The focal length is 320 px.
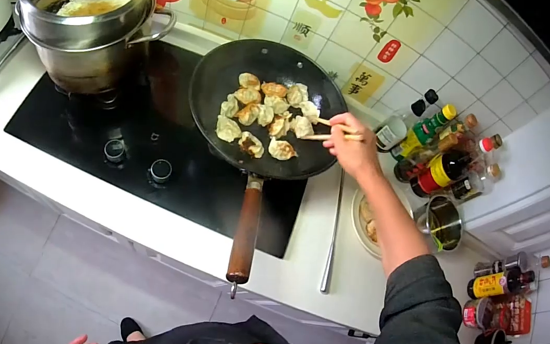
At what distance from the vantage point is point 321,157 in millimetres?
682

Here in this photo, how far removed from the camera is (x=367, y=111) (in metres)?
0.859

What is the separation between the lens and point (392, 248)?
432 mm

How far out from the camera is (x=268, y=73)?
0.716 m

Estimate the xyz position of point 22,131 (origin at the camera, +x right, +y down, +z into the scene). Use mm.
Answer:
(-578, -102, 572)

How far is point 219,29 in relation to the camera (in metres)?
0.757

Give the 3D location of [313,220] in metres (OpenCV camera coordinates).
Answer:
(0.087, 0.108, 0.715)

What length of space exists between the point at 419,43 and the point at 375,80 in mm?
172

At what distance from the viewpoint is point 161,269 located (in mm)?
1105

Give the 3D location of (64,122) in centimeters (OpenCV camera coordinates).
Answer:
(-58.7, -14.8, 75.9)

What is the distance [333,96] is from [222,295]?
2.944 ft

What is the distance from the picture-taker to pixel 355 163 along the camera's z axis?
472 mm

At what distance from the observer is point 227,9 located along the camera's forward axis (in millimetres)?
689

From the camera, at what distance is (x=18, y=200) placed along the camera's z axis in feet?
3.350
